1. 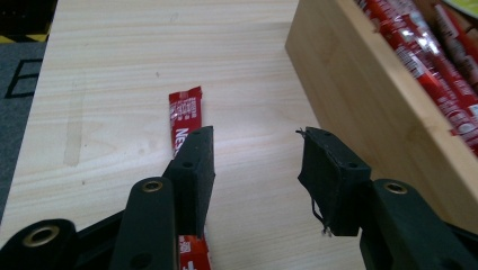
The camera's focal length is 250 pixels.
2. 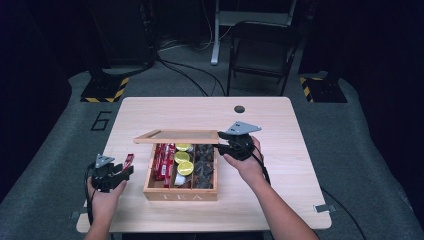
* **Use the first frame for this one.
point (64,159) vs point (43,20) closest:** point (64,159)
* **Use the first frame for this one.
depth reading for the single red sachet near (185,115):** 17 cm
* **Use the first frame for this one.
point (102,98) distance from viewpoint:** 19 cm
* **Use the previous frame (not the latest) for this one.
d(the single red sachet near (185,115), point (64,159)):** 8 cm
